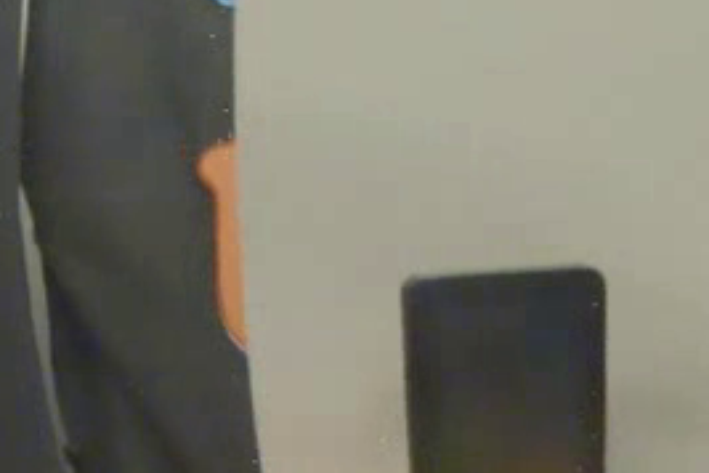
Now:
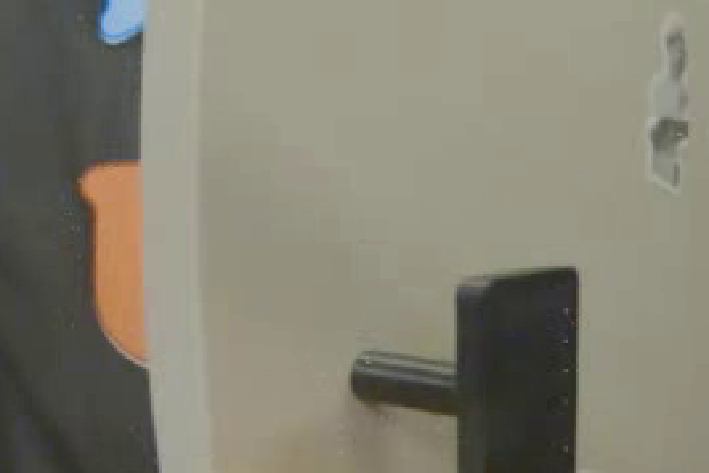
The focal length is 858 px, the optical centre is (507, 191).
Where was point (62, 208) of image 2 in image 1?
[178, 193]
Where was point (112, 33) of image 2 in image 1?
out of view
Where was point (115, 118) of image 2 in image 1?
[223, 94]
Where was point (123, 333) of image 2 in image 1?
[235, 332]
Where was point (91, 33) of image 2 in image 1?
out of view
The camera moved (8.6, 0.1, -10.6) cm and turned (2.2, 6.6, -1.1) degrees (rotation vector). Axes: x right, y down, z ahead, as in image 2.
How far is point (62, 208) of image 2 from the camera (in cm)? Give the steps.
In image 1: (178, 193)
Lens distortion: too large to triangulate
Estimated depth ~ 98.2 cm
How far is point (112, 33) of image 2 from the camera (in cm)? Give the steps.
In image 1: out of view, so can't triangulate
Estimated depth ~ 98.0 cm
